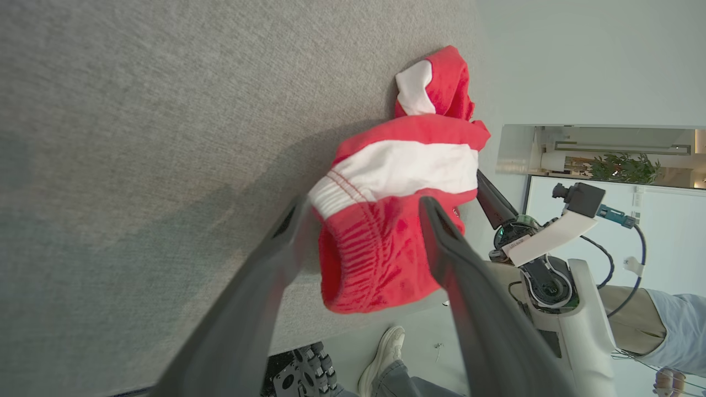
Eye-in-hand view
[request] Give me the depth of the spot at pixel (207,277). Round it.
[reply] 14 centimeters.
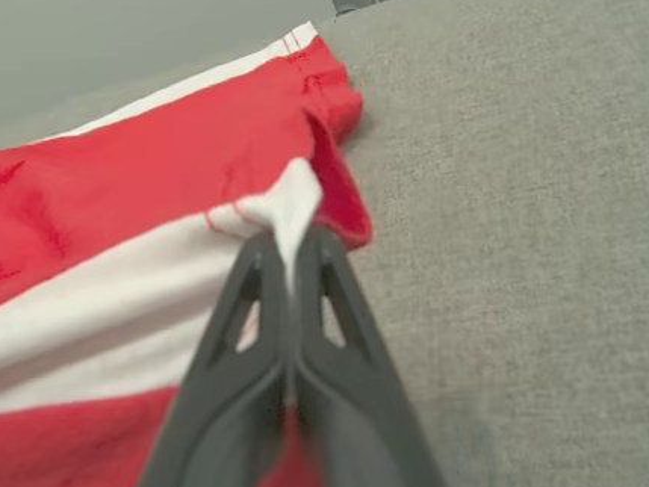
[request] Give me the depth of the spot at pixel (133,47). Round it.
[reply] 74 centimeters.
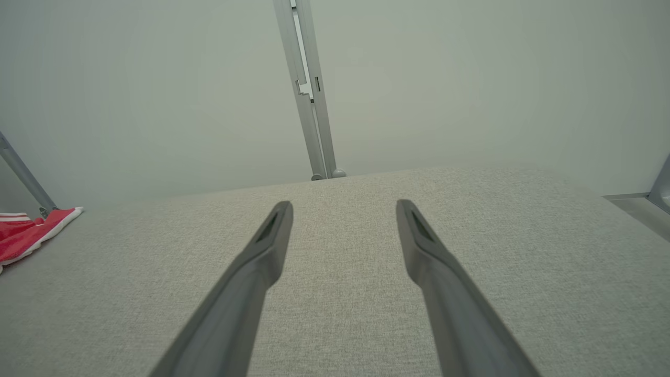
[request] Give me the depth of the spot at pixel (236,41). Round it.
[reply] 61 centimeters.
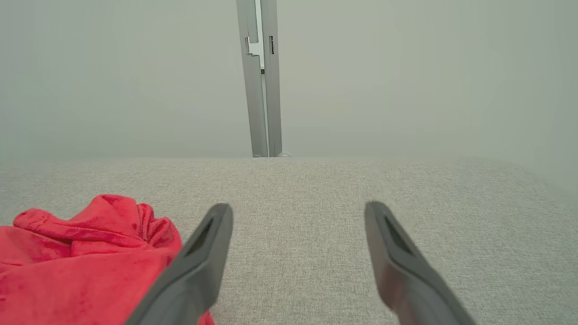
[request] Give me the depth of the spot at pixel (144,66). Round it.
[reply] 73 centimeters.
